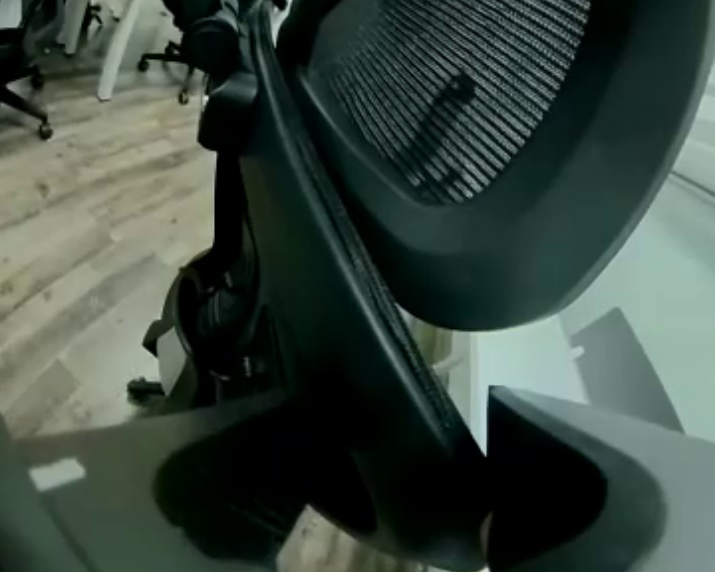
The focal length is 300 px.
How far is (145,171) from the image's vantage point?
119.2cm

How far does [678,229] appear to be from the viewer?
3.171 feet

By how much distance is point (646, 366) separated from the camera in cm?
65.3

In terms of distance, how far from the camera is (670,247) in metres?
0.977

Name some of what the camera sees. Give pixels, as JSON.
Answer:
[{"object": "small white label", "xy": [58, 473]}]
